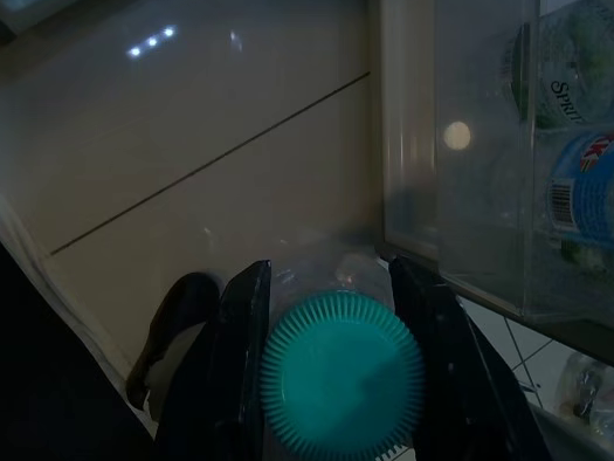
> Compare the depth of the surface at <75, 275> and the surface at <165, 426>; which is closer to the camera?
the surface at <165, 426>
> Say the depth of the surface at <211, 273>.
approx. 0.679 metres
> Estimate the real-world distance between the surface at <211, 273> and the surface at <60, 330>.
approx. 0.217 metres
> Does the surface at <296, 170> appear closer to the camera than the surface at <604, 26> in this picture?
no
> How far from the camera would you say the surface at <135, 110> is?
approx. 0.613 metres
> how far is it the surface at <296, 170> to the surface at <165, 426>
approx. 0.627 metres
